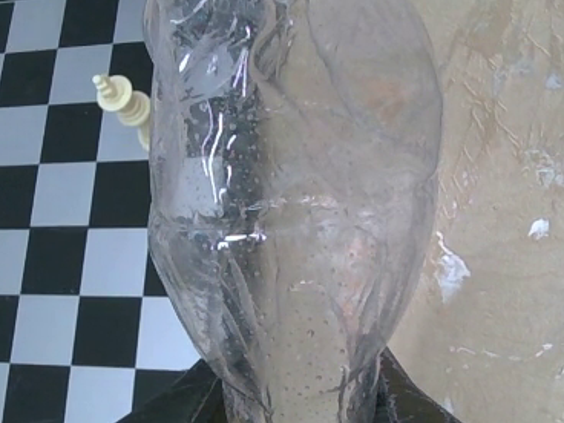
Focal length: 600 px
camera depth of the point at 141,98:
287 mm
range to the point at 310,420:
86 mm
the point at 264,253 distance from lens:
80 mm
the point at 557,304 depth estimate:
264 mm
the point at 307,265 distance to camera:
81 mm
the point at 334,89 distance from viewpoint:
81 mm
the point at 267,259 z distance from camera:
80 mm
